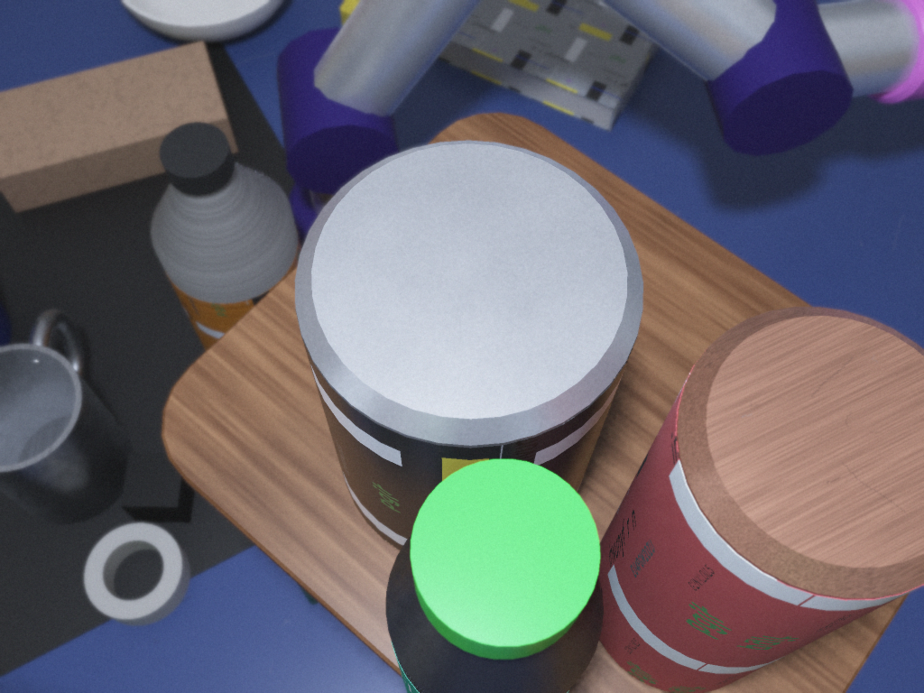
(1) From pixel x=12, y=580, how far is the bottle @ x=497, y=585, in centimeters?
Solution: 46.9 centimeters
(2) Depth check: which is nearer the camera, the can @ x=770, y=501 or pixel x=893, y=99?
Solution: The can @ x=770, y=501
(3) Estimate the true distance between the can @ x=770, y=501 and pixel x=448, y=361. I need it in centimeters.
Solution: 6.8 centimeters
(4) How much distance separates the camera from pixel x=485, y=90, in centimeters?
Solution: 69.3 centimeters
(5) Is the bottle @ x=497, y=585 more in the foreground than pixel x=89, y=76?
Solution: Yes
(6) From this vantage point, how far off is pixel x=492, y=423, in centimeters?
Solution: 19.3 centimeters
